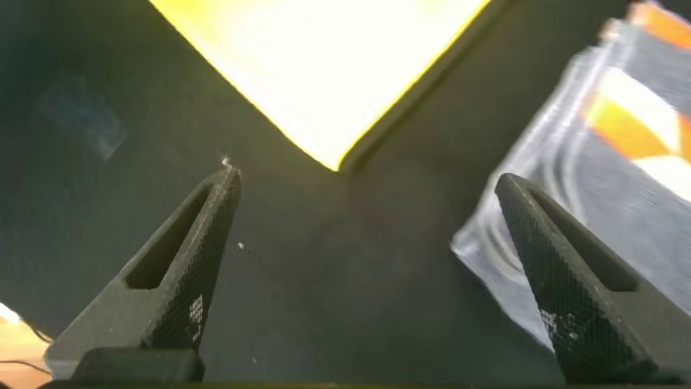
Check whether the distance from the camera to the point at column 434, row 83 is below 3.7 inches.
No.

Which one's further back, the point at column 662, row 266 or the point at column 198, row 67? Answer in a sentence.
Of the point at column 662, row 266 and the point at column 198, row 67, the one with the larger depth is the point at column 198, row 67.

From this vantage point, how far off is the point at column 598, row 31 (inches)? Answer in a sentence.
Looking through the camera, the point at column 598, row 31 is about 8.6 inches away.

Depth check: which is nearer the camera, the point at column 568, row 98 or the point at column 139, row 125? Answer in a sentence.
Between the point at column 568, row 98 and the point at column 139, row 125, the one more in the foreground is the point at column 568, row 98.

